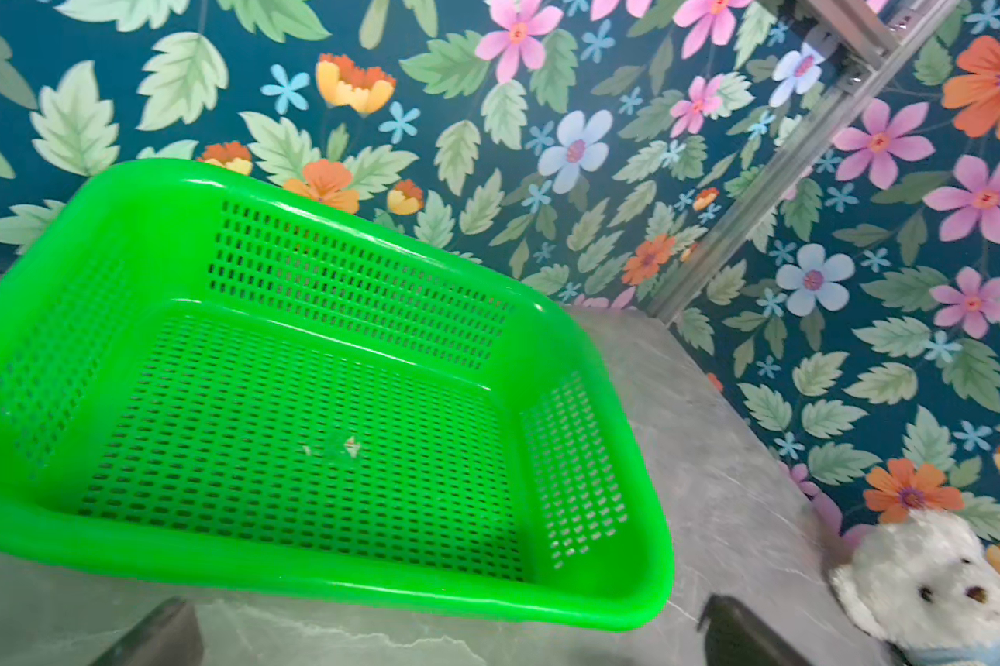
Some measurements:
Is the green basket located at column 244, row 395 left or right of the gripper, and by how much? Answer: 15.1 cm left.
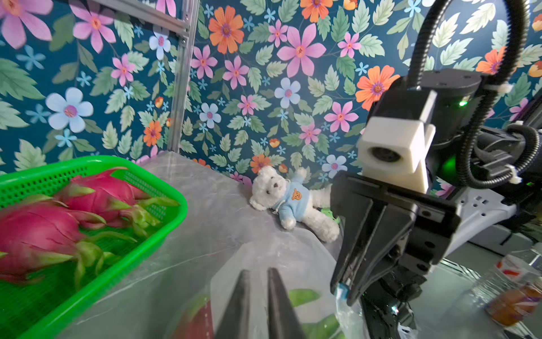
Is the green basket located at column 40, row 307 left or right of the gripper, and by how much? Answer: 32.2 cm left.
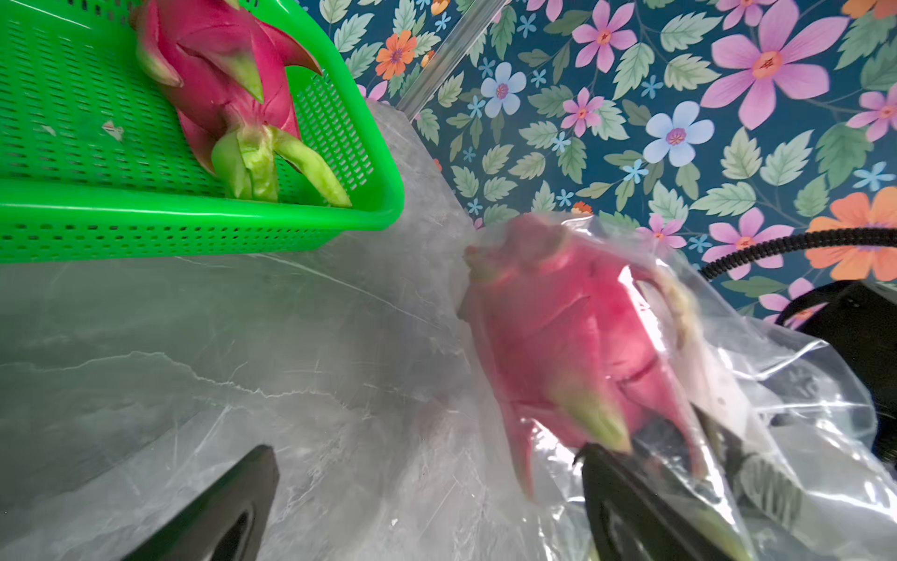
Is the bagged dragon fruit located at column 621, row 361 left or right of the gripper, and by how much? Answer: 8.4 cm right.
